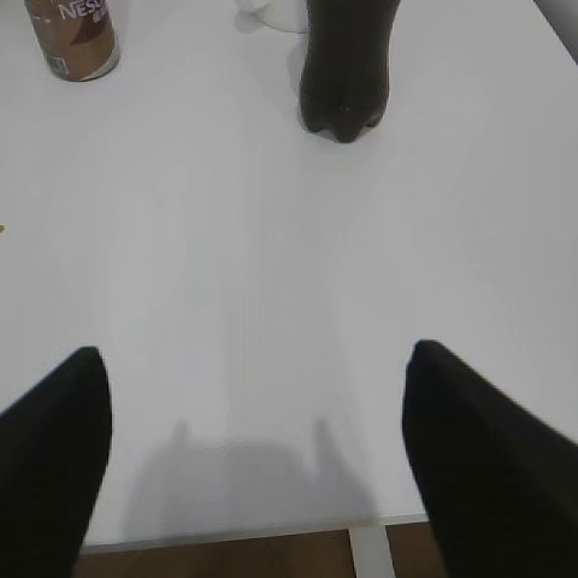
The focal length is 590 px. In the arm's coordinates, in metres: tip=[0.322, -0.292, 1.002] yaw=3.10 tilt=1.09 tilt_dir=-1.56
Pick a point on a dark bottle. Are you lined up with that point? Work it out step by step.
Dark bottle: pixel (343, 83)
Where the gripper would land, going straight down: (290, 570)
Offset right in the picture ≈ 0.046 m
Offset up in the picture ≈ 0.253 m
Picture right, in the arm's axes = (cos(yaw), sin(yaw)) = (cos(3.10), sin(3.10)) = (-0.999, 0.042)
Picture up, in the arm's axes = (-sin(yaw), cos(yaw)) = (-0.042, -0.999)
Move = offset right × picture right + offset up × picture up = 0.046 × (-0.999, 0.042) + 0.253 × (-0.042, -0.999) = (-0.057, -0.251) m
Target = tip + move = (0.322, -0.292) + (-0.057, -0.251) = (0.265, -0.543) m
Distance to move = √((-0.057)² + (-0.251)²) = 0.257 m
Lined up (within 0.02 m)? 0.257 ≥ 0.02, so no
